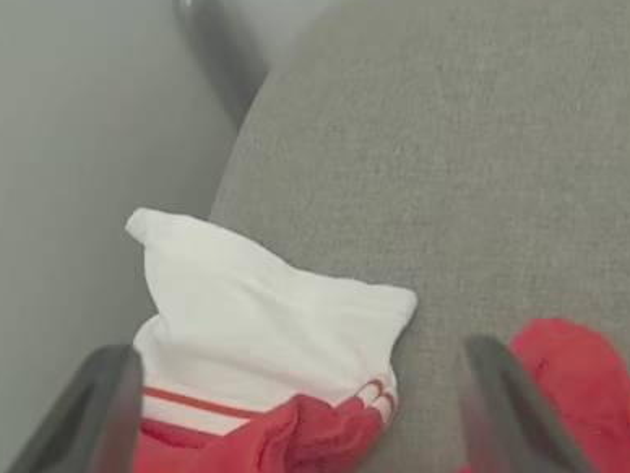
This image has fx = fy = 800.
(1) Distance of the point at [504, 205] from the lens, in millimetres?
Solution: 309 millimetres
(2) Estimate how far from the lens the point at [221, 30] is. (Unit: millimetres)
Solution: 699 millimetres
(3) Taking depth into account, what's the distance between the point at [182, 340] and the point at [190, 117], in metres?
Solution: 0.409 metres
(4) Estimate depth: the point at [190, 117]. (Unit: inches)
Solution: 26.6 inches
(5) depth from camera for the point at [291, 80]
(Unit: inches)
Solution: 15.5 inches
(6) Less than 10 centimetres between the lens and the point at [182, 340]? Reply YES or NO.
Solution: NO
